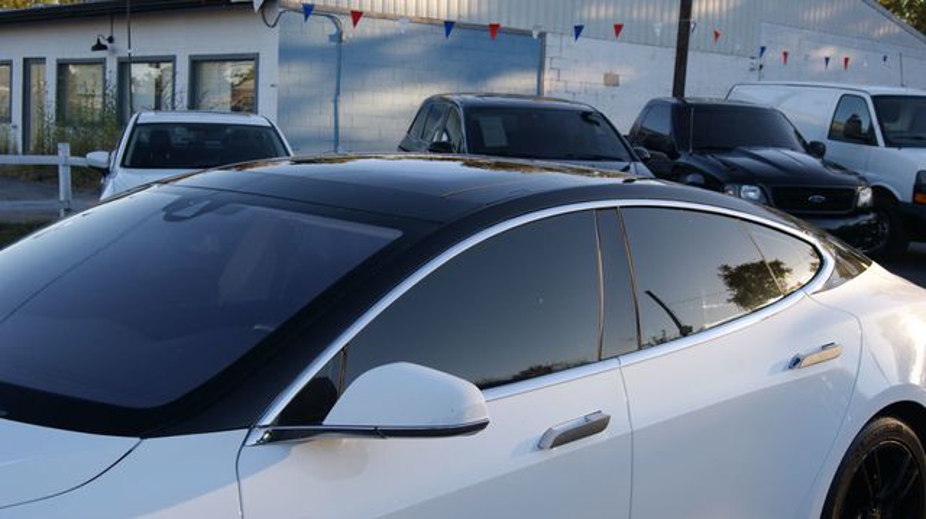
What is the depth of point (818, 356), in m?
3.112
